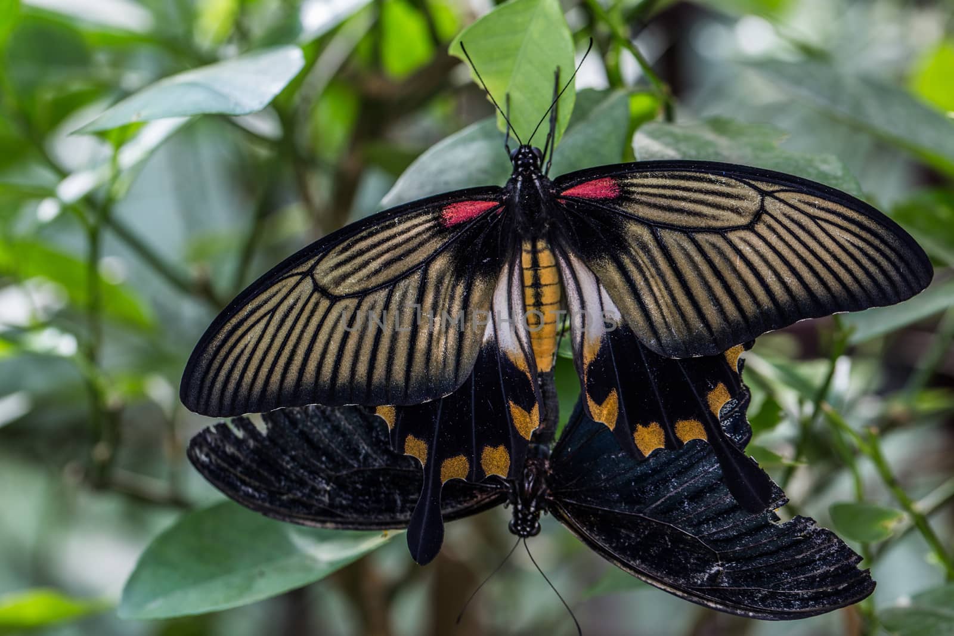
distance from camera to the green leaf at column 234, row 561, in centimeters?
23.3 centimeters.
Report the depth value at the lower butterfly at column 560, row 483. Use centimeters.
Roughly 22.0 centimeters from the viewpoint.
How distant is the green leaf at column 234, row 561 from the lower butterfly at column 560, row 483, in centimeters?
Around 6.0 centimeters.
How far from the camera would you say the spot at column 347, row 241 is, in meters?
0.209 meters from the camera.
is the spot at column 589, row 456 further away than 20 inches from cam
no
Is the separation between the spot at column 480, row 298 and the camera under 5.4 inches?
no
